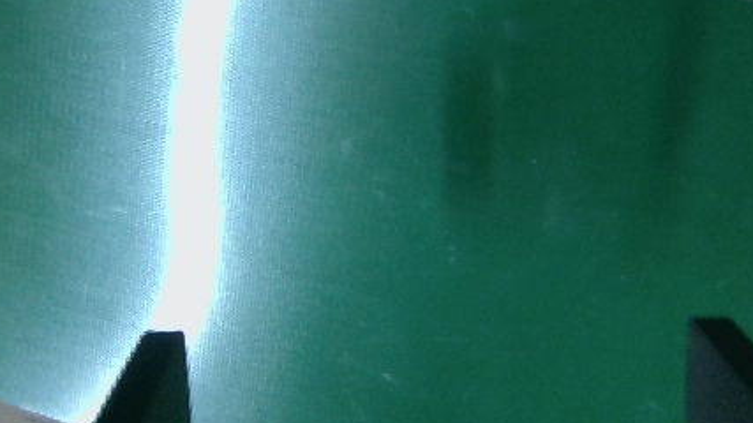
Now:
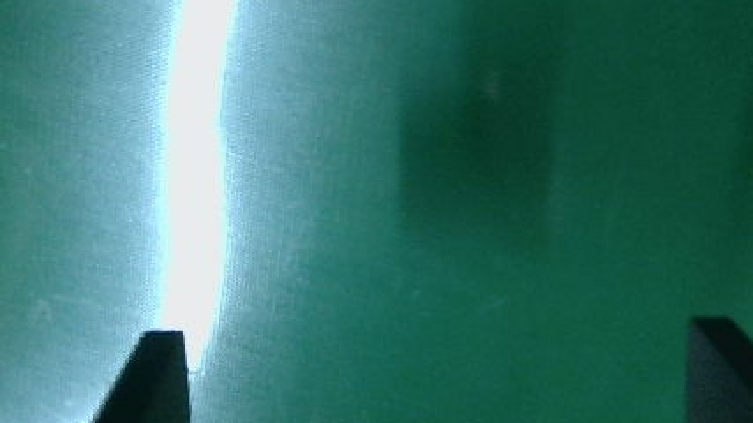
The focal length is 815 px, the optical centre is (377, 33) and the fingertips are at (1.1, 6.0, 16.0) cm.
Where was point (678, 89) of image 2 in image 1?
[670, 83]
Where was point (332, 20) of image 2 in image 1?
[342, 23]
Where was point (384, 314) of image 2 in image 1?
[384, 307]
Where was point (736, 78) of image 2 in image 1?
[723, 72]
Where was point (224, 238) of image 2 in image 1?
[224, 233]
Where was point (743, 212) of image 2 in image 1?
[739, 195]
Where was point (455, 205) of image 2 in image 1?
[459, 196]
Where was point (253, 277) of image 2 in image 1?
[253, 271]
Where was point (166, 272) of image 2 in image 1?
[168, 263]
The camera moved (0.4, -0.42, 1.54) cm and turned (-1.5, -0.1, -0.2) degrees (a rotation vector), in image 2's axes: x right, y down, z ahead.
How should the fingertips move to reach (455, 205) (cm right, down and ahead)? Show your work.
Same point in image 1: (459, 196)
Lens distortion: small
Corrected for the turn = (459, 196) rotated by (1.5, 0.1, 0.2) degrees = (460, 174)
Parallax in y = 174 − 205 = -31 px
Pixels from centre = 174 − 33 = 141 px
Depth = (focal length × move down − pixels from centre × move ahead) / parallax = (815 × (-0.42) − 141 × 1.54) / (-31) = (-342.3 − 217.14) / (-31) = -559.44 / (-31) = 18.0 cm
Right of the camera = (x − centre x) × depth / focal length = (455 − 377) × 18.0 / 815 = 1.7 cm
Down from the camera = (y − centre y) × depth / focal length = (205 − 33) × 18.0 / 815 = 3.8 cm
Offset = (right, down, depth) − fingertips = (1.7, 3.8, 18.0) − (1.1, 6.0, 16.0) = (0.6, -2.2, 2.0) cm
Would the fingertips close on that exact spot? no
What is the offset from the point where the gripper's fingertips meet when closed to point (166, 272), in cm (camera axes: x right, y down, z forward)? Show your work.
Same point in image 1: (168, 263)
Lens distortion: small
Corrected for the turn = (168, 263) rotated by (1.5, 0.1, 0.2) degrees = (170, 239)
Parallax in y = 239 − 272 = -33 px
Pixels from centre = 239 − 33 = 206 px
Depth = (focal length × move down − pixels from centre × move ahead) / parallax = (815 × (-0.42) − 206 × 1.54) / (-33) = (-342.3 − 317.24) / (-33) = -659.54 / (-33) = 20.0 cm
Right of the camera = (x − centre x) × depth / focal length = (166 − 377) × 20.0 / 815 = -5.2 cm
Down from the camera = (y − centre y) × depth / focal length = (272 − 33) × 20.0 / 815 = 5.9 cm
Offset = (right, down, depth) − fingertips = (-5.2, 5.9, 20.0) − (1.1, 6.0, 16.0) = (-6.3, -0.1, 4.0) cm
Would the fingertips close on that exact spot? no
